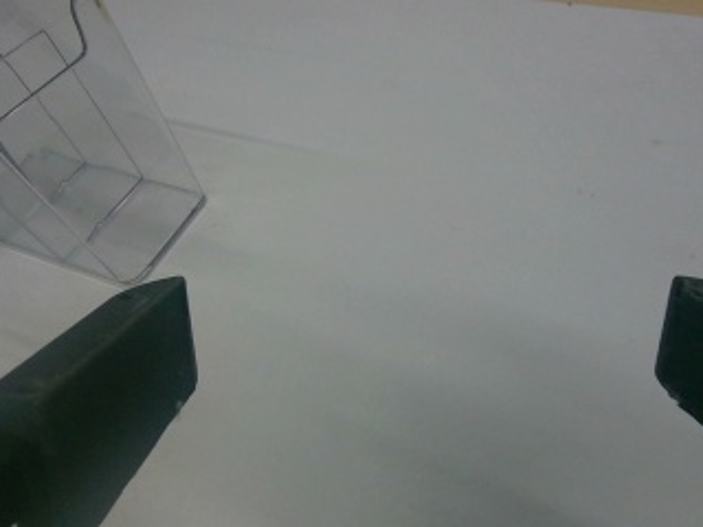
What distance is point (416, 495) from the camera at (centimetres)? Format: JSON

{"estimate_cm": 14.7}

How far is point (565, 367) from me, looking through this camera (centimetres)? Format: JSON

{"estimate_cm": 16.2}

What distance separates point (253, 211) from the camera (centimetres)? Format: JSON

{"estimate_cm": 23.0}

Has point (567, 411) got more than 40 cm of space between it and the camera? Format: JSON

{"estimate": false}

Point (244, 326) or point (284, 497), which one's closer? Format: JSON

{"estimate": "point (284, 497)"}

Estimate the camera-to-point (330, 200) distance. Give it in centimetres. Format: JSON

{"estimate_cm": 22.6}

